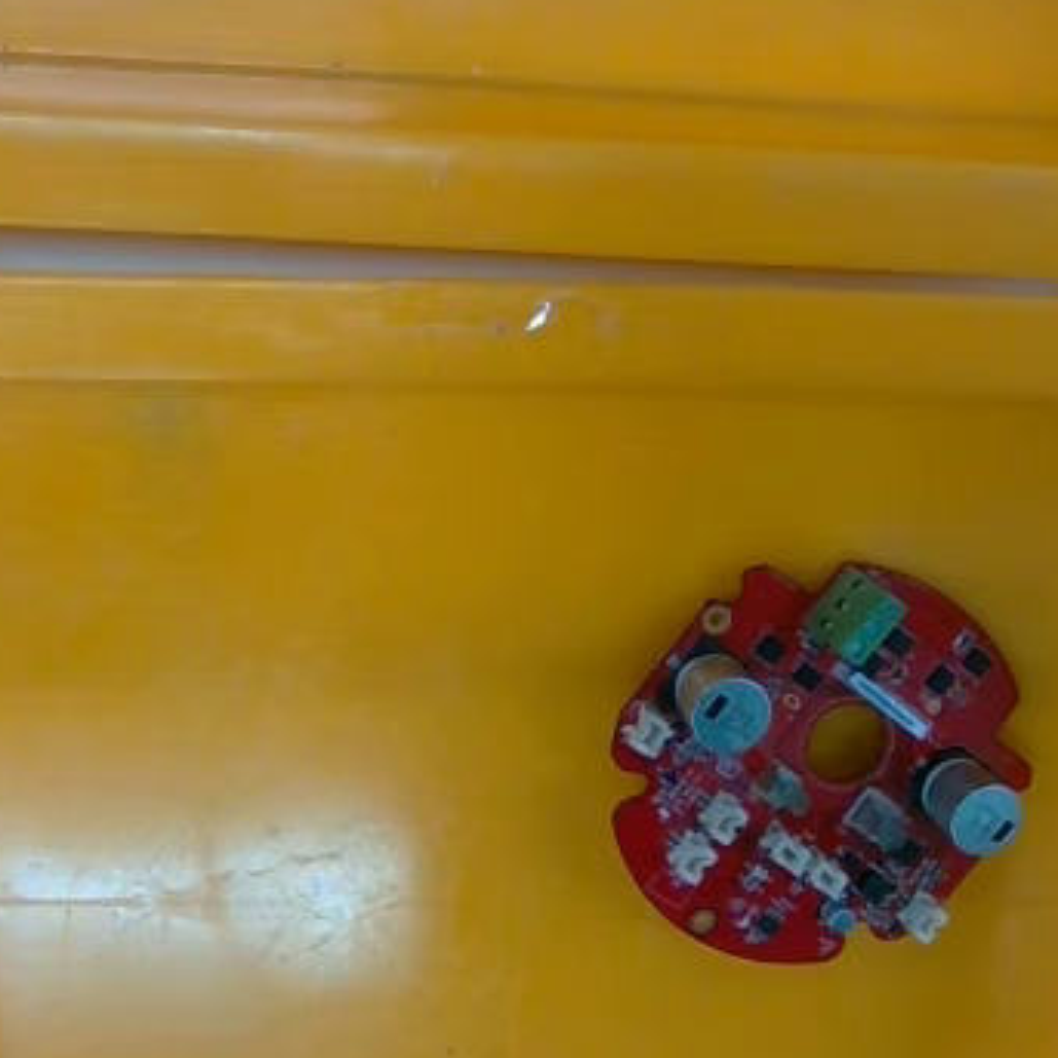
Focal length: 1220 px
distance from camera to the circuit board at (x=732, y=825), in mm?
Roughly 252 millimeters from the viewpoint.
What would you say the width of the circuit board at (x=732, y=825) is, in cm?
It measures about 9.1 centimeters.
